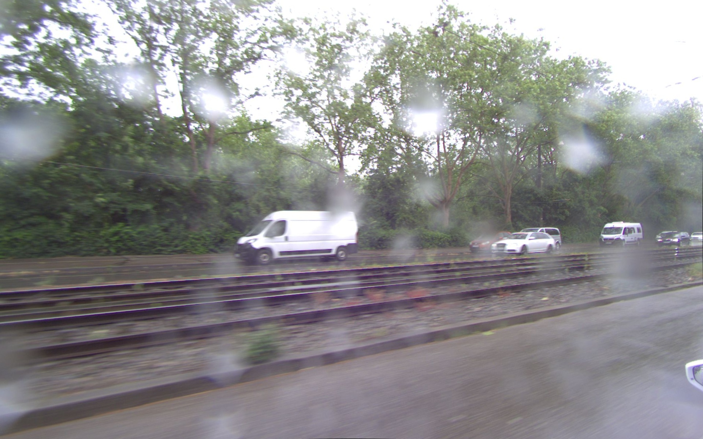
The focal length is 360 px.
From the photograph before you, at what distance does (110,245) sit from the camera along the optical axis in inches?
700

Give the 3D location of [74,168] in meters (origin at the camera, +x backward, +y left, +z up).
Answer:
(-16.58, 12.89, 2.37)

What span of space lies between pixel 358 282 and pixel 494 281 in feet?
12.4

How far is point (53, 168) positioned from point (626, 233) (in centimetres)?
4751

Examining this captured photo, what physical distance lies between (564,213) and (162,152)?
144 feet

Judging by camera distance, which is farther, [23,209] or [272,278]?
[23,209]

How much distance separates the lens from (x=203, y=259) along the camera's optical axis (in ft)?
54.2

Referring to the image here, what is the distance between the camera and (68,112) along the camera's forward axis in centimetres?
1721

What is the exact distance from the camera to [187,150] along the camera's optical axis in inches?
773

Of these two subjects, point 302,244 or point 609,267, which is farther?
point 302,244

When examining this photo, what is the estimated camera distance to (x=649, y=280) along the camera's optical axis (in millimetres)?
9528

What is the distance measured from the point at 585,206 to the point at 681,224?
47.4 meters

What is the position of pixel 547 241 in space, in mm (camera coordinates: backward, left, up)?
(-22816, -12237, -1155)

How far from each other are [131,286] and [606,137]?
55.6 metres

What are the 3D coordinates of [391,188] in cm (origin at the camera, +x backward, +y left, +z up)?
(-3086, -321, 272)

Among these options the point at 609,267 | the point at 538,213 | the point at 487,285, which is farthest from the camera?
the point at 538,213

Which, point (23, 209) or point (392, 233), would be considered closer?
point (23, 209)

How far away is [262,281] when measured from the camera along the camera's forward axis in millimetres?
8301

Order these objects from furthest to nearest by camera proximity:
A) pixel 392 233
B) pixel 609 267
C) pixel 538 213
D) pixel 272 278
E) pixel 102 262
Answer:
pixel 538 213
pixel 392 233
pixel 102 262
pixel 609 267
pixel 272 278

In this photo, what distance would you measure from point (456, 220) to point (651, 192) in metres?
46.1

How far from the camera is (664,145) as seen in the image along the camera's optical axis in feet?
138

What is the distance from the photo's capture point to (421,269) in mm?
10950

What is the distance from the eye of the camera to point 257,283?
8.20 meters
